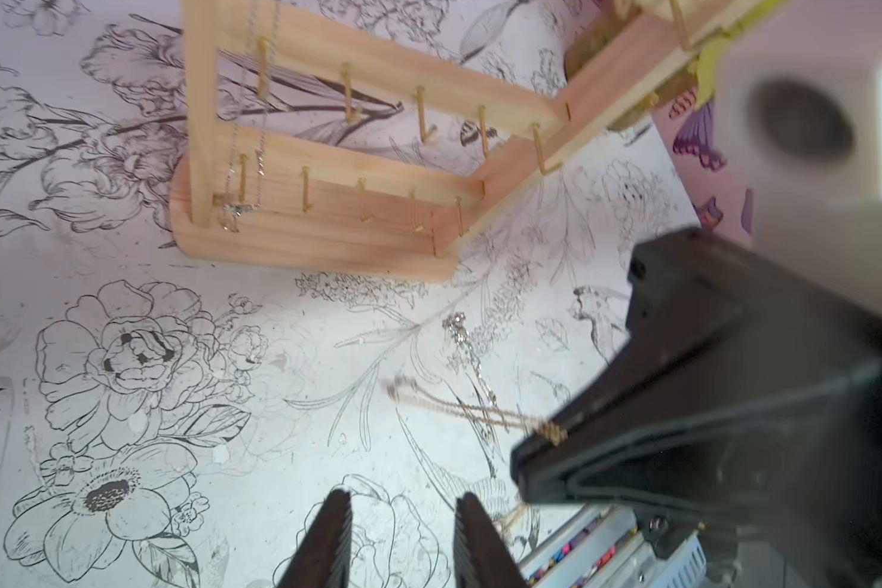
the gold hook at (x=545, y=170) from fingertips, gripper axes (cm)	right 9.4, up 3.2, forward 20.9
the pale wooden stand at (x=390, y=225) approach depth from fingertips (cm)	29.7
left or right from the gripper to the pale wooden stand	left
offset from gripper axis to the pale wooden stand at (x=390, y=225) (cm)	left 1.4, down 3.3
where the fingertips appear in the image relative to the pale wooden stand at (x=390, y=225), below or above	below
